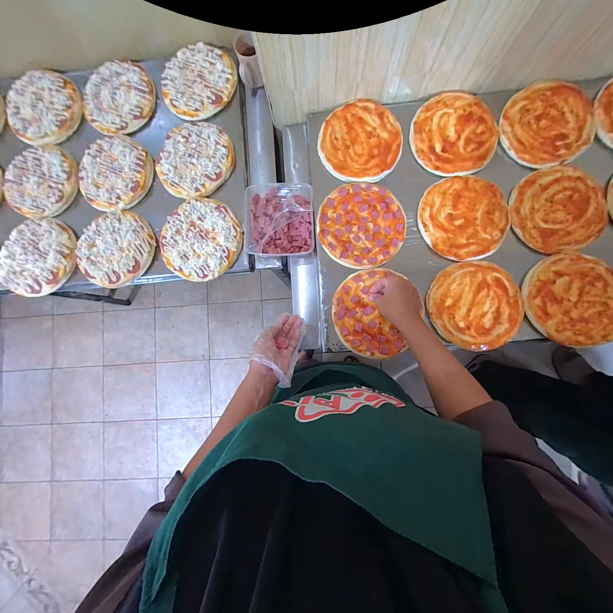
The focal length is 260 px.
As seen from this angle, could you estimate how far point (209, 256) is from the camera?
62.8 cm

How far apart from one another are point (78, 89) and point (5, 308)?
1618 mm

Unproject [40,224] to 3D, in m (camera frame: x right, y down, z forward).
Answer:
(-0.696, -0.214, 0.691)

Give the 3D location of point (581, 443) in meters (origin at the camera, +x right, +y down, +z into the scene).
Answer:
(1.377, 0.688, 1.326)

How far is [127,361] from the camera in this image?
1.475 metres

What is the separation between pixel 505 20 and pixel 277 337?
0.739 meters

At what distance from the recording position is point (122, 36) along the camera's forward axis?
2.336ft

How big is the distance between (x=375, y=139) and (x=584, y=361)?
1.436 meters

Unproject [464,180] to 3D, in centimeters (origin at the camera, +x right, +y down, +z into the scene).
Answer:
(37.1, -29.5, 62.2)

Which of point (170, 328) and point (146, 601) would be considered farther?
point (170, 328)

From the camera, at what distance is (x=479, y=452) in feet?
0.714

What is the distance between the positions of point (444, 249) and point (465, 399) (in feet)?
1.239

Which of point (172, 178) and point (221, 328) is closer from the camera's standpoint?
point (172, 178)

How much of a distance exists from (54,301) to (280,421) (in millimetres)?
2018

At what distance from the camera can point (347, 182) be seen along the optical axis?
643 mm

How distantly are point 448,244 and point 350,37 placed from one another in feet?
1.500

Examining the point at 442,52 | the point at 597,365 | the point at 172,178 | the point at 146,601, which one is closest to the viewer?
the point at 146,601

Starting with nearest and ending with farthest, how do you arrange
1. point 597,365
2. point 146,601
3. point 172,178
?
point 146,601 < point 172,178 < point 597,365

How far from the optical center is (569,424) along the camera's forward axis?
4.448 feet

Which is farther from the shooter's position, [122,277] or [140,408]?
[140,408]

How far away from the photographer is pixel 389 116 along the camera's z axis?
640 mm

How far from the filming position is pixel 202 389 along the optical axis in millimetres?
1424

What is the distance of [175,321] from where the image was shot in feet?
4.831
